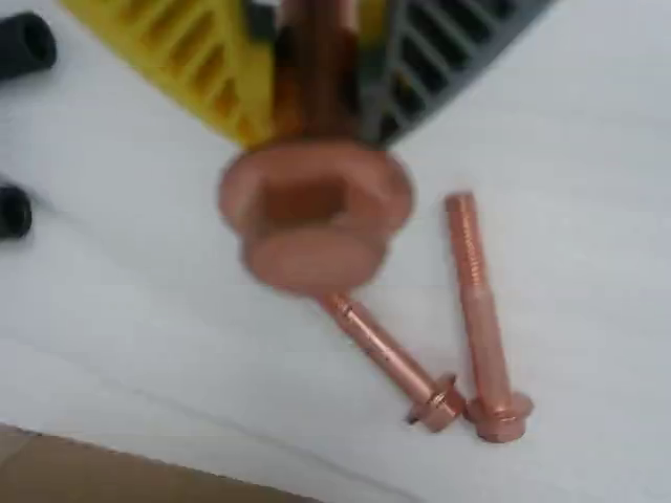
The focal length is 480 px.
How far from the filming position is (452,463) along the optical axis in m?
0.22

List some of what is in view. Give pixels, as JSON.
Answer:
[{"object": "copper bolt", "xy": [314, 216]}]
